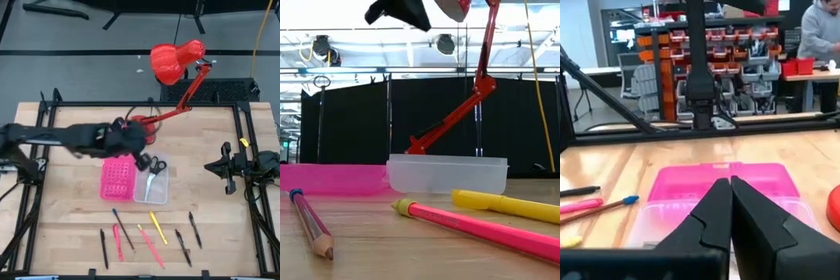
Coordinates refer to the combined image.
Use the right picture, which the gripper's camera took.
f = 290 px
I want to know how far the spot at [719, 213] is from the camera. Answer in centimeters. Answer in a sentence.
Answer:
The range from the camera to the spot at [719, 213] is 7.5 centimeters.
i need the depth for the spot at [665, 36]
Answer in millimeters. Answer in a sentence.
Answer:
The distance from the camera to the spot at [665, 36] is 2282 millimeters.
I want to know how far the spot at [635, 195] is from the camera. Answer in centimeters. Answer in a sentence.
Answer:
The spot at [635, 195] has a depth from the camera of 48.5 centimeters.
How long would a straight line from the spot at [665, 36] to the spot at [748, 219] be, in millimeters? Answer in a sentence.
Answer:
Taking depth into account, the spot at [665, 36] and the spot at [748, 219] are 2376 millimeters apart.
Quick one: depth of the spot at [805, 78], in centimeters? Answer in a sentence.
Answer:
The spot at [805, 78] has a depth from the camera of 211.5 centimeters.
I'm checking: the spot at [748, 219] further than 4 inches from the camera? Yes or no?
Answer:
no
